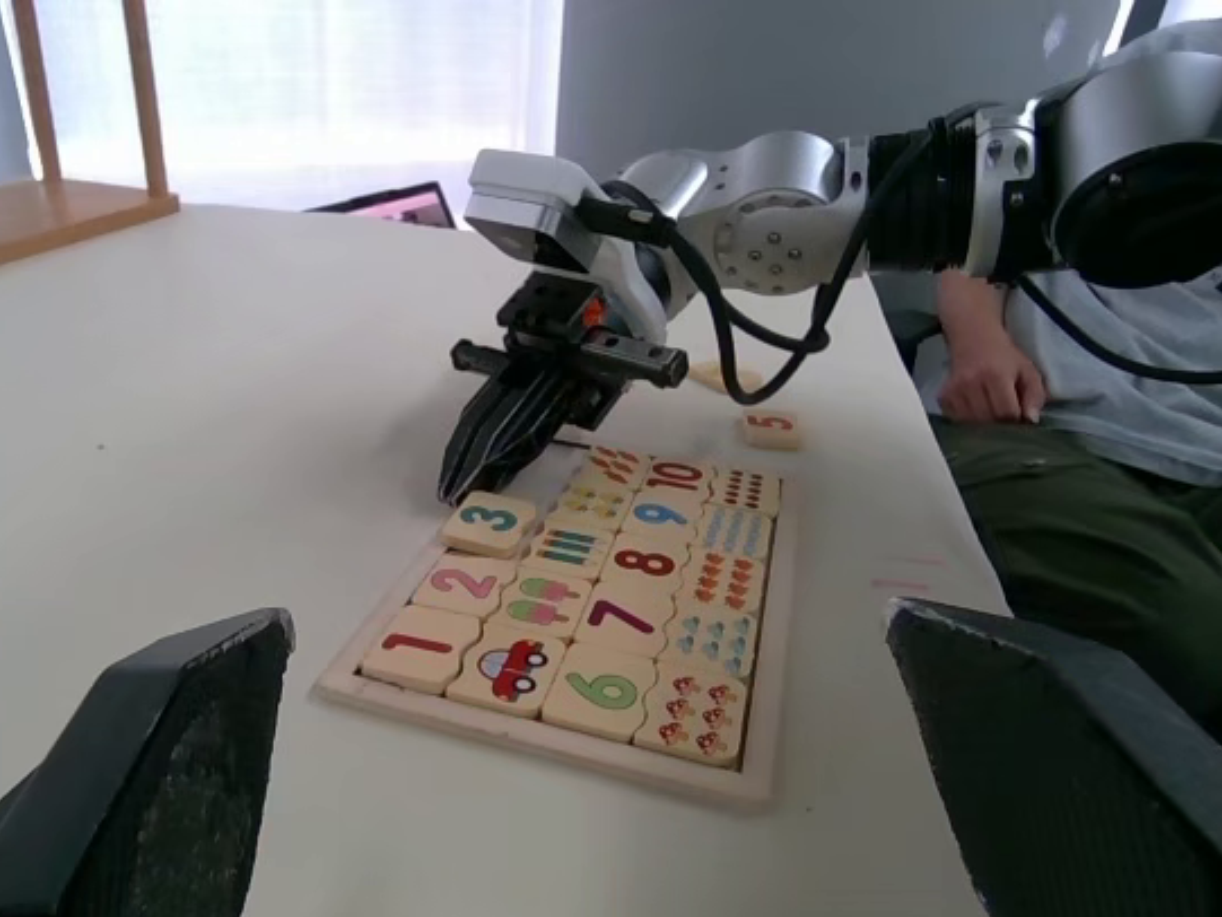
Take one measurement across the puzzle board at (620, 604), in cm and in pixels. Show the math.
Actual size ≈ 13.0 cm
Edge pixels: (424, 552), (786, 649)
Size in pixels = √((786 − 424)² + (649 − 552)²) = 375 px
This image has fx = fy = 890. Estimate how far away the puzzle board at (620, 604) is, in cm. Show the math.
Distance = focal length × actual size ÷ size in pixels = 890 × 13.0 ÷ 375 = 30.9 cm
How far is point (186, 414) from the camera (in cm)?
42.6
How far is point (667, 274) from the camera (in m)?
0.39
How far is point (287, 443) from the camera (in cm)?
40.1
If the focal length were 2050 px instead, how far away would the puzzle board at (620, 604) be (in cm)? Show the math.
Distance = focal length × actual size ÷ size in pixels = 2050 × 13.0 ÷ 375 = 71.1 cm
